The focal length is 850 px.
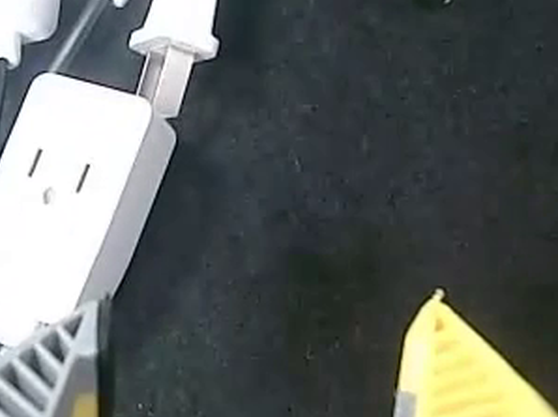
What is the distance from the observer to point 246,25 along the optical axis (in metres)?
0.200

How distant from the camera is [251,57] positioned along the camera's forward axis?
7.74 inches

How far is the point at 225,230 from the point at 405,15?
62 millimetres

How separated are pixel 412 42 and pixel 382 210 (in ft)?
0.128

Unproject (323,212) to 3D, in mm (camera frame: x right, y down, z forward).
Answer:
(9, 1, 181)

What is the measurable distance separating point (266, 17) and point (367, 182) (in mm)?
48

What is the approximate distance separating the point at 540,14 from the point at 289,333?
3.34 inches

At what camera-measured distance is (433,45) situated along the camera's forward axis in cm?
18.9

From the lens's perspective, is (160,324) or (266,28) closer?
(160,324)

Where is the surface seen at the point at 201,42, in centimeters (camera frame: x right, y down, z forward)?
(-1.7, -3.6, 18.3)

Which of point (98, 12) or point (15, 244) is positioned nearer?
point (15, 244)

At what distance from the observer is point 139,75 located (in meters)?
0.200

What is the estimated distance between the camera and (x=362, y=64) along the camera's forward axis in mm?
191

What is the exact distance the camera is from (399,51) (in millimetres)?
190

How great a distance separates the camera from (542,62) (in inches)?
7.23

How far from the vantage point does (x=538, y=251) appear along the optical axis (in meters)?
0.171

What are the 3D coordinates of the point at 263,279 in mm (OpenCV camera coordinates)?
(-3, 15, 178)

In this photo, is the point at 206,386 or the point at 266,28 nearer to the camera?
the point at 206,386

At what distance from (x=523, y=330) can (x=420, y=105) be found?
0.164ft

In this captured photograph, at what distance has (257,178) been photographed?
18.6 cm

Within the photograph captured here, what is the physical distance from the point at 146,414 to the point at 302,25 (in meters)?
0.093
